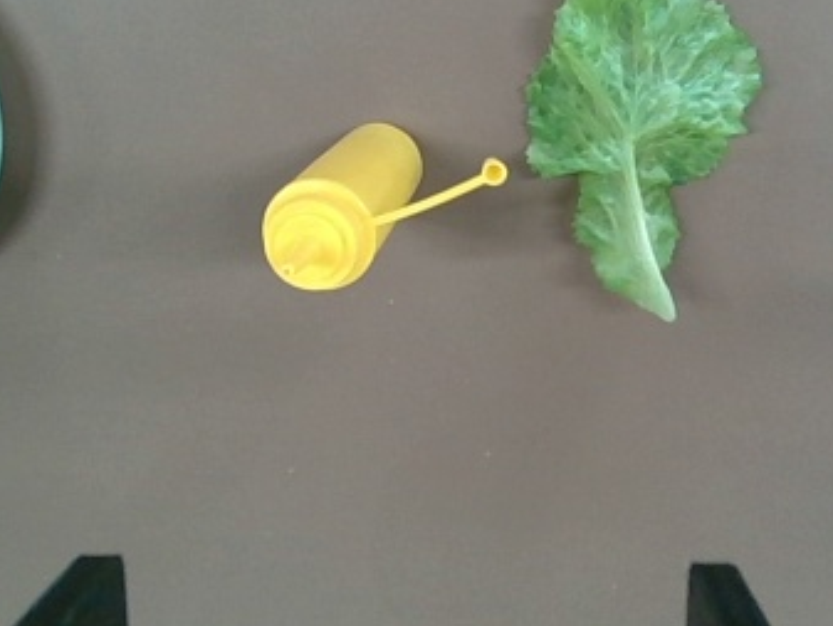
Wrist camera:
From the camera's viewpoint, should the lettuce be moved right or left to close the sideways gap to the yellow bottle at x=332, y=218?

left

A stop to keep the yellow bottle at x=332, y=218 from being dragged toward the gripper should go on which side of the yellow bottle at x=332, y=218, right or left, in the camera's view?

right

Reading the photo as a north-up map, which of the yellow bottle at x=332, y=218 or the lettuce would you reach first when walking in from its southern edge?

the yellow bottle

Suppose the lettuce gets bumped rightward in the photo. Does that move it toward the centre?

no

